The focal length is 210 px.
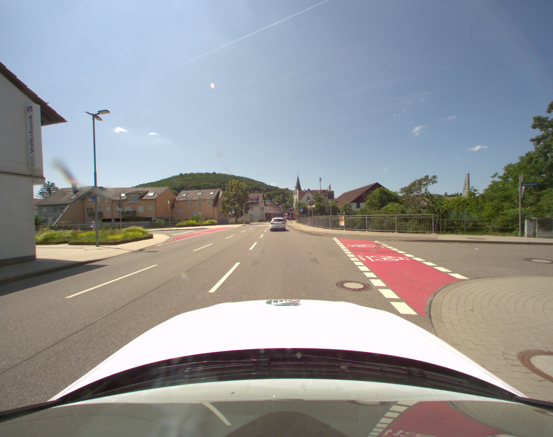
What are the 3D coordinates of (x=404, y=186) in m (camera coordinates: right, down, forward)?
(9.98, -2.50, 16.40)

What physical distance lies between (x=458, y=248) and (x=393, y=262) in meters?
4.92

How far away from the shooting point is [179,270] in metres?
6.44

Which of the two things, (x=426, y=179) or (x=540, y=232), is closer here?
(x=540, y=232)

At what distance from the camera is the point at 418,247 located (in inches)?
388

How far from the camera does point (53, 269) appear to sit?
7.26 meters

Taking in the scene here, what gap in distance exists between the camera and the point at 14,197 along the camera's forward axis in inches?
320

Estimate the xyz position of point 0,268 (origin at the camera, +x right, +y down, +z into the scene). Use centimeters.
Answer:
(-952, 171, 750)

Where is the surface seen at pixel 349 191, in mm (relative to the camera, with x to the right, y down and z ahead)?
(25384, -9442, 74003)

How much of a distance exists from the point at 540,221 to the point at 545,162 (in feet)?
13.0

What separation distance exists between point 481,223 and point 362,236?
7.45m

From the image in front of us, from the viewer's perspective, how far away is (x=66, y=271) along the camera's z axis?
728 cm

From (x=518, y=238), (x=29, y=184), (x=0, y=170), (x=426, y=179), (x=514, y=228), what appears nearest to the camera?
(x=0, y=170)

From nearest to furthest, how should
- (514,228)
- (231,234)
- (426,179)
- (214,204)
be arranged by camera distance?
(514,228) → (426,179) → (231,234) → (214,204)

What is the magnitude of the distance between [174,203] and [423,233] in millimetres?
56567

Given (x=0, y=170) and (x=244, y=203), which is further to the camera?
(x=244, y=203)

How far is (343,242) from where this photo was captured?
1216 centimetres

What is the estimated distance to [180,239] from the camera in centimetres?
1676

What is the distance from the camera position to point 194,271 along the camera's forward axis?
248 inches

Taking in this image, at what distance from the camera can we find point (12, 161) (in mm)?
8167

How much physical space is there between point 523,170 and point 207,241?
40.8m

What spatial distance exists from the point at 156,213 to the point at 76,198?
2008cm

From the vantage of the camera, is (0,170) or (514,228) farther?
(514,228)
